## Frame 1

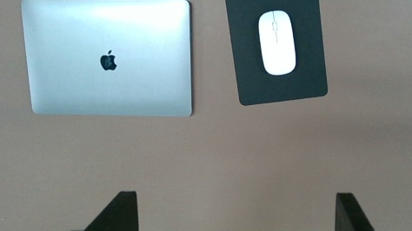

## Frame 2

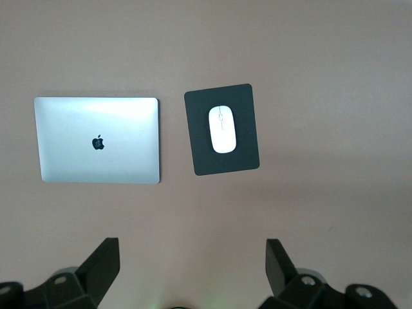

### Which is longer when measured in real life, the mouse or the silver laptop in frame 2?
silver laptop

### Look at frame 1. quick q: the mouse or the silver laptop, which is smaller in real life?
mouse

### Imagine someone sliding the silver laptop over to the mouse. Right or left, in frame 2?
right

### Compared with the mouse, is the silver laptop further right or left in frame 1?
left

